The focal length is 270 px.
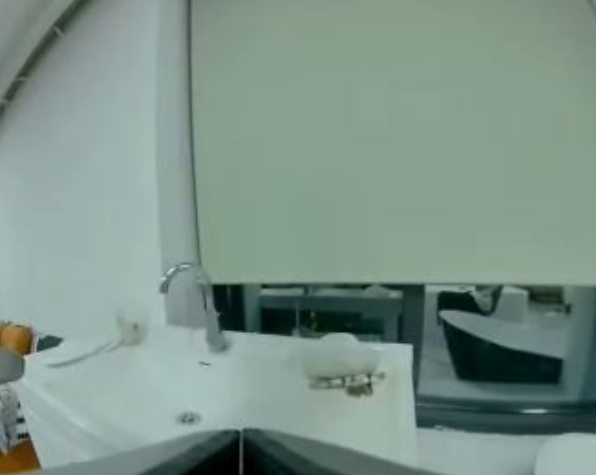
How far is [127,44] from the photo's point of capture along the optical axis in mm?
969

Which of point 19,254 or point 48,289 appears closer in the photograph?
point 48,289

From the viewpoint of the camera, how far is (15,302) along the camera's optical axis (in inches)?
55.71

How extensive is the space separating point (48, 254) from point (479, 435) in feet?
7.100

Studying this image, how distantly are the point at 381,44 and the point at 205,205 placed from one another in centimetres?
80.8

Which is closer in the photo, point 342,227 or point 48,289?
point 342,227

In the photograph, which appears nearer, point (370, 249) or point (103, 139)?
point (370, 249)

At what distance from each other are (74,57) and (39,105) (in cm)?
47.6

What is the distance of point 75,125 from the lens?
1.083m

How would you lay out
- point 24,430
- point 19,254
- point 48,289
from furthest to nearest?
point 19,254, point 48,289, point 24,430

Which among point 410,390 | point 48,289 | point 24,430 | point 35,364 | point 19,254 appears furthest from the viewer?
point 19,254

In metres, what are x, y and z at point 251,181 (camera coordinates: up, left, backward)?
(0.195, 0.156, -0.947)

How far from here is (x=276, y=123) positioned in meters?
0.922

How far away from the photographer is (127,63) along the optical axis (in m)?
0.960

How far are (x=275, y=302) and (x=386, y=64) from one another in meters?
1.224

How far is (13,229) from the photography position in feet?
4.606

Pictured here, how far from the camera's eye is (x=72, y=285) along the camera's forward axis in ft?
3.507

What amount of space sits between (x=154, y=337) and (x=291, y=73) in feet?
3.322

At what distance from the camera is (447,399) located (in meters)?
0.922

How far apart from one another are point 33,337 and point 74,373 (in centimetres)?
123.1

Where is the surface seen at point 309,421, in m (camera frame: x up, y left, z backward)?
(-0.302, -0.030, -0.399)

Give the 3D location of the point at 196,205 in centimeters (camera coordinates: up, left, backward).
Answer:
(13.3, 38.8, -102.8)

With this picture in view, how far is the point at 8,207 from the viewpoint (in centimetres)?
146.4
